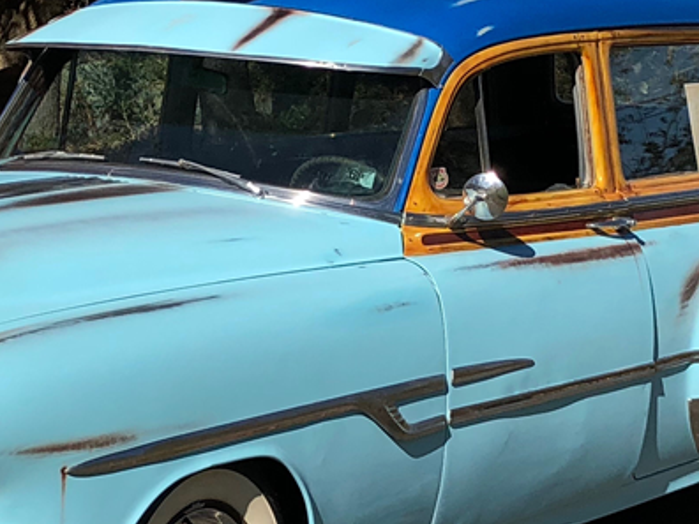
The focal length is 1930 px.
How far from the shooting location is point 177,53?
5798 mm

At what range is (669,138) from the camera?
6.27 m

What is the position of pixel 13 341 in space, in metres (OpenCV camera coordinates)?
(-0.72, 0.17, 4.12)

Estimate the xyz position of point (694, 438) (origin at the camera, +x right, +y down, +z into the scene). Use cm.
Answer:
(109, 56, 617)

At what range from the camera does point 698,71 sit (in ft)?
21.1

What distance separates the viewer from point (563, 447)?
18.4 ft

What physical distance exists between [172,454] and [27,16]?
7.70 meters

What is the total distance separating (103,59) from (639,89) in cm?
169

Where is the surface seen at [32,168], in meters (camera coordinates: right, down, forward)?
(-0.98, -0.29, 5.93)

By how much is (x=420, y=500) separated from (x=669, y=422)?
1.24m

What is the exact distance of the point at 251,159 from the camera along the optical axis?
5515mm

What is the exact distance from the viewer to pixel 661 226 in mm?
6039

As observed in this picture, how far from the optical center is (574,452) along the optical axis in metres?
5.66

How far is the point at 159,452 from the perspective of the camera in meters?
4.29

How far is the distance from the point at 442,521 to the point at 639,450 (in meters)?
0.97

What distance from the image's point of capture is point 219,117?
18.5 ft

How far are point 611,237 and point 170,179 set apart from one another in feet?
4.38

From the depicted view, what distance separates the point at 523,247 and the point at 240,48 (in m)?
1.01
